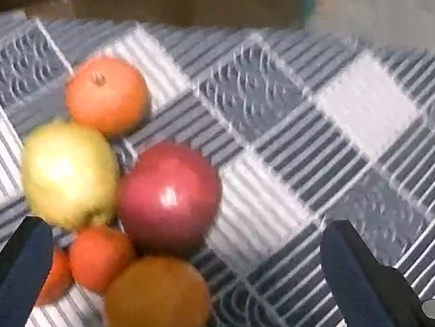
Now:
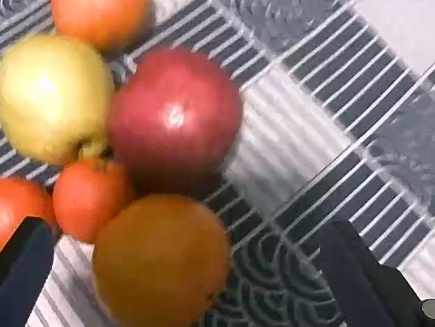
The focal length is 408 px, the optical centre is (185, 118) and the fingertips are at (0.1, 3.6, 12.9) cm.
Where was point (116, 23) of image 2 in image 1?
[120, 116]
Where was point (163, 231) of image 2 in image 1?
[159, 280]
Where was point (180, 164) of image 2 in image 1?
[172, 232]
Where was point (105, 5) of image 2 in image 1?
[112, 101]
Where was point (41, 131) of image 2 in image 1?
[61, 203]
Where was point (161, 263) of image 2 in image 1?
[158, 306]
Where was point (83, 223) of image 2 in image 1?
[93, 278]
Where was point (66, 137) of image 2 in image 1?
[81, 209]
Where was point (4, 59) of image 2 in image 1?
[28, 141]
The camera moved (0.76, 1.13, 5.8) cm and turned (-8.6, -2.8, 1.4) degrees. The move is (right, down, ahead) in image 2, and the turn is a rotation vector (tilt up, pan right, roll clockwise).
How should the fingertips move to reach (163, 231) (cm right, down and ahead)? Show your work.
In image 1: (159, 280)
Lens distortion: large, but it mostly cancels out here
With the camera's turn undone = (159, 280) rotated by (8.6, 2.8, -1.4) degrees = (183, 213)
Disparity in x = 183 - 163 = 20 px
Pixels from centre = 183 - 185 = -2 px
Depth = (focal length × move right - pixels from centre × move ahead) / disparity = (408 × 0.76 - (-2) × 5.8) / 20 = (310.08 - (-11.6)) / 20 = 321.68 / 20 = 16.1 cm
Right of the camera = (x - centre x) × depth / focal length = (163 - 185) × 16.1 / 408 = -0.9 cm
Down from the camera = (y - centre y) × depth / focal length = (231 - 118) × 16.1 / 408 = 4.5 cm
From the fingertips = (right, down, depth) - fingertips = (-0.9, 4.5, 16.1) - (0.1, 3.6, 12.9) = (-1.0, 0.9, 3.2) cm
Between the fingers? no
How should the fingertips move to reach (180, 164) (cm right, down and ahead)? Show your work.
In image 1: (172, 232)
Lens distortion: small
With the camera's turn undone = (172, 232) rotated by (8.6, 2.8, -1.4) degrees = (194, 168)
Disparity in x = 194 - 180 = 14 px
Pixels from centre = 194 - 185 = 9 px
Depth = (focal length × move right - pixels from centre × move ahead) / disparity = (408 × 0.76 - 9 × 5.8) / 14 = (310.08 - 52.2) / 14 = 257.88 / 14 = 18.4 cm
Right of the camera = (x - centre x) × depth / focal length = (180 - 185) × 18.4 / 408 = -0.2 cm
Down from the camera = (y - centre y) × depth / focal length = (164 - 118) × 18.4 / 408 = 2.1 cm
From the fingertips = (right, down, depth) - fingertips = (-0.2, 2.1, 18.4) - (0.1, 3.6, 12.9) = (-0.3, -1.5, 5.5) cm
Between the fingers? no
